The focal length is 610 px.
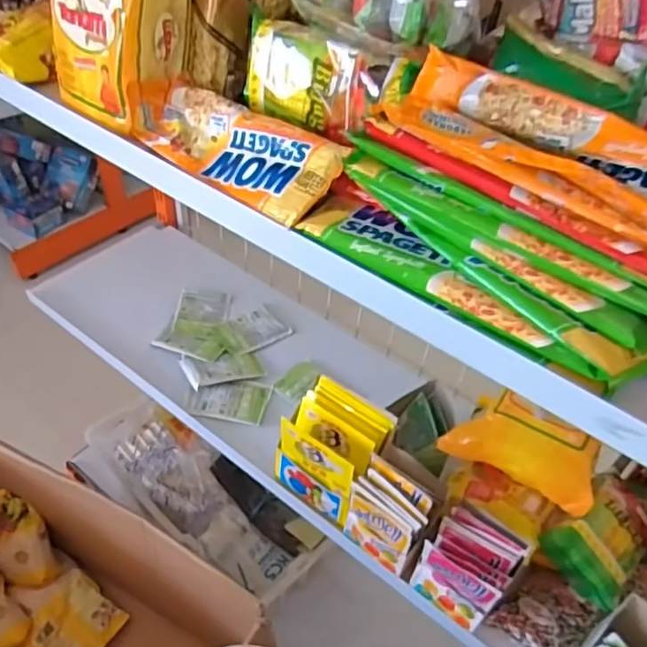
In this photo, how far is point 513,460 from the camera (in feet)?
2.084

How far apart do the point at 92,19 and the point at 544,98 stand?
0.396 meters

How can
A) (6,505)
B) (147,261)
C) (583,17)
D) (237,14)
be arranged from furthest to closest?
(147,261)
(6,505)
(237,14)
(583,17)

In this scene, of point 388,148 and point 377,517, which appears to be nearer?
point 388,148

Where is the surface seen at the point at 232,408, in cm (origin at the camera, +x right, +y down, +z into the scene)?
(-12.4, 11.7, 81.4)

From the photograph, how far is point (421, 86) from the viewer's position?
479 mm

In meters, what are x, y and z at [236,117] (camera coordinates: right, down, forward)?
(-0.079, -0.180, 0.567)

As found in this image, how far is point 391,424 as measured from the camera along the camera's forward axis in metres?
0.666

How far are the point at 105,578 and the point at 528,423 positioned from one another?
77.9cm

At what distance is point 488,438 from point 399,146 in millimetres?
332

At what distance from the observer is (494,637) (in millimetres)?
612

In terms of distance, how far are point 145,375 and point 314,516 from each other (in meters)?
0.315

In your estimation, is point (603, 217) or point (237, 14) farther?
point (237, 14)

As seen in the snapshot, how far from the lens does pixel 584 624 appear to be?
2.018 feet

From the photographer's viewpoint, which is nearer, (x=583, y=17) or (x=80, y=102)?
(x=583, y=17)

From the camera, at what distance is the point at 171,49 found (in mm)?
610

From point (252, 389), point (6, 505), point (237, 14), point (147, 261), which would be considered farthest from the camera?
point (147, 261)

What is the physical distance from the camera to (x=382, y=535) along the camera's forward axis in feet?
2.066

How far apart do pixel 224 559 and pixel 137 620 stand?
201 millimetres

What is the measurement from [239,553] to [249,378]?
33.7cm

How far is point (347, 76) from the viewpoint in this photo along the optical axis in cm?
54.7

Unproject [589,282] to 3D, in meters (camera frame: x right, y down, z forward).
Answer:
(0.178, -0.025, 0.426)

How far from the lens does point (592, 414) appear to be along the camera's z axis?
1.350 feet
